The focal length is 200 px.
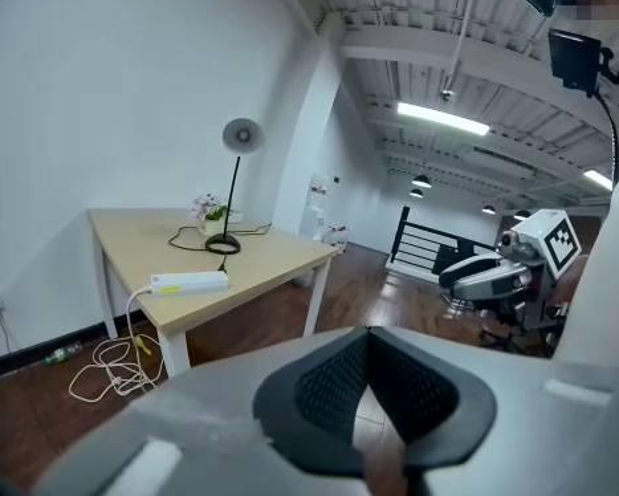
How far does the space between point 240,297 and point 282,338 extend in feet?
3.255

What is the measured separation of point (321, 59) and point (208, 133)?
44.49 inches

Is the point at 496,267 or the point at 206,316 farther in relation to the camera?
the point at 206,316

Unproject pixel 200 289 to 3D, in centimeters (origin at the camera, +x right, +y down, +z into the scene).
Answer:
(-25.9, 10.1, 47.1)

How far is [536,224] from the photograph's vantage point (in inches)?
6.67

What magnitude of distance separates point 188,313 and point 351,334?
431 millimetres

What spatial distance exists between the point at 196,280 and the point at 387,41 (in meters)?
2.204

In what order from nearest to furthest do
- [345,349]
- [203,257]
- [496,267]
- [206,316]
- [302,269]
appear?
[345,349], [496,267], [206,316], [203,257], [302,269]

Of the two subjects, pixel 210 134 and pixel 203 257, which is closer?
pixel 203 257

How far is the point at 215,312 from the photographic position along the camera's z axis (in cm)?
47.8

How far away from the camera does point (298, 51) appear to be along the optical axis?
1273 millimetres

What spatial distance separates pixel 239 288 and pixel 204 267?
12.6 cm

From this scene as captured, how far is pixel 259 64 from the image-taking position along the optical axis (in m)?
1.111

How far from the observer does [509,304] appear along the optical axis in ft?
0.613

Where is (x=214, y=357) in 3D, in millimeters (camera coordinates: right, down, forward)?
(-570, 634, 1108)

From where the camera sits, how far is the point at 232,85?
42.14 inches

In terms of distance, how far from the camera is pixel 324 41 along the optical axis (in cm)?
121.8

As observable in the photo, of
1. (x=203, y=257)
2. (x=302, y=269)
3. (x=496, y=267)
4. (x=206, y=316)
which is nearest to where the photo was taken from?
(x=496, y=267)

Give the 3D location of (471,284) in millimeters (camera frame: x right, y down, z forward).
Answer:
(190, 50, 191)

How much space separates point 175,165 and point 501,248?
1.444 m

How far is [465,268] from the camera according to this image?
0.767 feet

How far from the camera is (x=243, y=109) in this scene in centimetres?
121.2

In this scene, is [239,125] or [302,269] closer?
[239,125]
